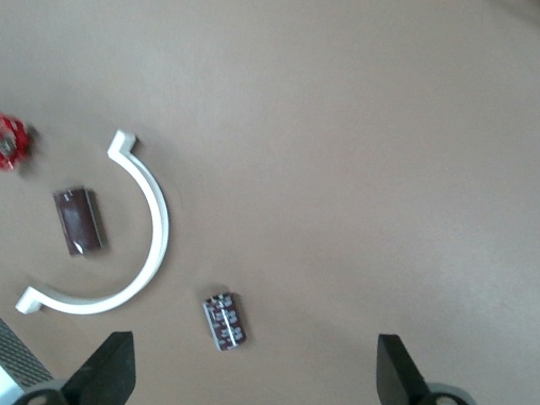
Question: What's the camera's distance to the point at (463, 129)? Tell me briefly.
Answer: 38.2 centimetres from the camera.

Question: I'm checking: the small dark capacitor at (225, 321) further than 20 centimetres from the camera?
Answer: Yes

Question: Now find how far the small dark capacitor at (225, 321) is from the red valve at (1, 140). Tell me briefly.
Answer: That's roughly 25.9 centimetres.

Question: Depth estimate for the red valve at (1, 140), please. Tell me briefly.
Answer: Approximately 37.3 centimetres.

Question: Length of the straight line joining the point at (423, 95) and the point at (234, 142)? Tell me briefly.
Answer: I'd say 18.3 centimetres.

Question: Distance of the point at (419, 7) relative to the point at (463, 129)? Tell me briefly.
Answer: Best guess: 12.1 centimetres.

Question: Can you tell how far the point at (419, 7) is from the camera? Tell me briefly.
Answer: The camera is 37.7 centimetres from the point at (419, 7).

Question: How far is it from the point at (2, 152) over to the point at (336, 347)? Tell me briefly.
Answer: approx 36.1 centimetres

